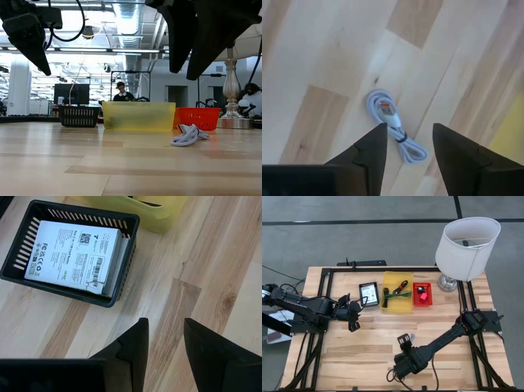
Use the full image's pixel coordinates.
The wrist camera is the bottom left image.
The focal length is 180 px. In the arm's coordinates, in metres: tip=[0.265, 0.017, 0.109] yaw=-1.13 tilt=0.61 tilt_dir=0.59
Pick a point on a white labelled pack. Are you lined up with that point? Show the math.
White labelled pack: at (74, 253)
Going straight down, the gripper lands at: (169, 334)
Offset right in the image: about -0.119 m
Offset up in the image: about 0.100 m
Image right, in the arm's axes = (cos(yaw), sin(yaw)) = (cos(-1.13), sin(-1.13)) = (0.427, -0.904)
Image up, in the arm's axes = (-sin(yaw), cos(yaw)) = (0.904, 0.427)
Move = offset right * image right + offset up * image up = -0.119 * (0.427, -0.904) + 0.100 * (0.904, 0.427) = (0.040, 0.150) m
Target = tip + move = (0.265, 0.017) + (0.040, 0.150) = (0.305, 0.167) m
Distance to move = sqrt(0.040^2 + 0.150^2) = 0.155 m
Lined up (within 0.02 m)? 0.155 >= 0.02, so no
